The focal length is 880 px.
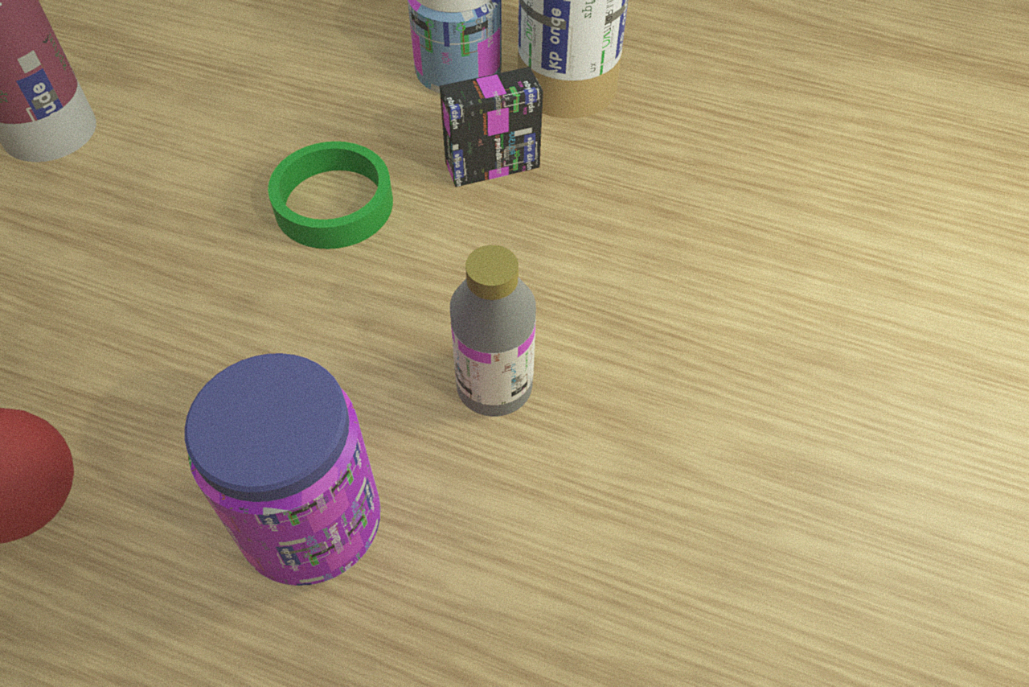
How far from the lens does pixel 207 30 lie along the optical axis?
2.692 feet

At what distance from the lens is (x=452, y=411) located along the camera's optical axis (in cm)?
58.7

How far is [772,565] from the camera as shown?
527mm

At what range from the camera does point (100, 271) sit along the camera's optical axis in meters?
0.653

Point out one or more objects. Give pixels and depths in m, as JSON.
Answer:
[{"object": "box", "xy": [492, 125], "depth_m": 0.666}]

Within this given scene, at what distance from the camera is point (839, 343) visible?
2.036ft

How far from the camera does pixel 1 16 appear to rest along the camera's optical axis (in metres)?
0.622

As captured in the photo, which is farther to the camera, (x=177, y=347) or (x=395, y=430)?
(x=177, y=347)

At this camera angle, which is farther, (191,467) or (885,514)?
(885,514)

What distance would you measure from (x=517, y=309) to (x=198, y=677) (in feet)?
0.891

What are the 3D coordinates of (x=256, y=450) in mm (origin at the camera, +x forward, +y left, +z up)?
(428, 125, -52)

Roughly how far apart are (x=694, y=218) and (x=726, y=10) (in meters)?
0.277

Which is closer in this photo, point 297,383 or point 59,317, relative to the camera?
point 297,383

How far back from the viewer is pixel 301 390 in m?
0.447

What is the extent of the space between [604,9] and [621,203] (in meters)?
0.148

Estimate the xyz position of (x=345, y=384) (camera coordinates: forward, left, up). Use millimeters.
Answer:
(598, 115, -28)

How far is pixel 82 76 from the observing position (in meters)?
0.781

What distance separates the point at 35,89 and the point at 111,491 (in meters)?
0.330
